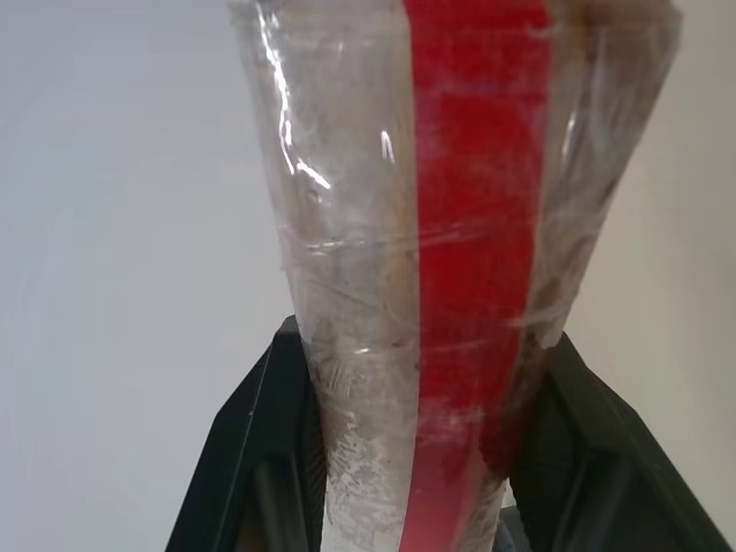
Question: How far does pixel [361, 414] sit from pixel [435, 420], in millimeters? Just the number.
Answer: 11

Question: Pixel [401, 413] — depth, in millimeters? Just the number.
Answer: 64

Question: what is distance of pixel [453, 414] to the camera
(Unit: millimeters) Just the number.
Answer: 63

